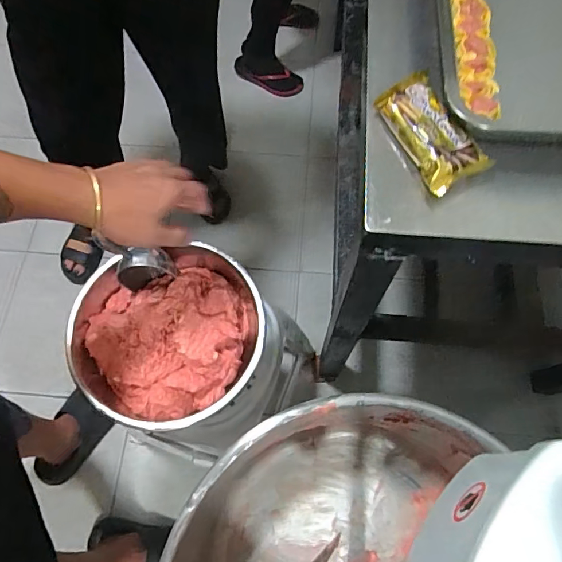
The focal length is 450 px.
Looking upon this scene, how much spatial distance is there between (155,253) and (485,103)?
0.44m

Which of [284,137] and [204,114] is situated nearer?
[204,114]

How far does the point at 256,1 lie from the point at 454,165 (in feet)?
4.43

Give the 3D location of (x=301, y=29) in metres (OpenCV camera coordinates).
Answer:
(0.076, -0.935, 1.673)

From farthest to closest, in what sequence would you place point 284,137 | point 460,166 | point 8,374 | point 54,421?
point 284,137
point 8,374
point 54,421
point 460,166

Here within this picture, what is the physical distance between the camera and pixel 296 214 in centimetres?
139.3

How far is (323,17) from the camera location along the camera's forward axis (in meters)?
1.50

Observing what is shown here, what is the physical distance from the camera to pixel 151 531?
1.03m

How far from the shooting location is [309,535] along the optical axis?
752 millimetres

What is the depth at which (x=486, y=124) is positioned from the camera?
0.41 metres

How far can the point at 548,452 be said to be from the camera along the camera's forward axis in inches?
10.76

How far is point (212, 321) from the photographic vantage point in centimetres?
62.5

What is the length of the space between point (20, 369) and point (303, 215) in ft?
2.96

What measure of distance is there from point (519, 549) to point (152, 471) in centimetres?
99.8

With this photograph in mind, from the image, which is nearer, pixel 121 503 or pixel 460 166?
pixel 460 166

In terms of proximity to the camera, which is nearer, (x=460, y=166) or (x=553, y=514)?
(x=553, y=514)

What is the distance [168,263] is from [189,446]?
50.2 cm

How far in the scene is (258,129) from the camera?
1549 millimetres

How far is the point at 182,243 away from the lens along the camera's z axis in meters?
0.50

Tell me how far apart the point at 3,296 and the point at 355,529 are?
3.636 feet

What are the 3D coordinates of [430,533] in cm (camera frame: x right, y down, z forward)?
(12.5, 21.0, 37.4)

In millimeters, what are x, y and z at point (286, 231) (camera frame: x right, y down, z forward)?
(17, -152, 1375)

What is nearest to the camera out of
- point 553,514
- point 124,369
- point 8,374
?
point 553,514
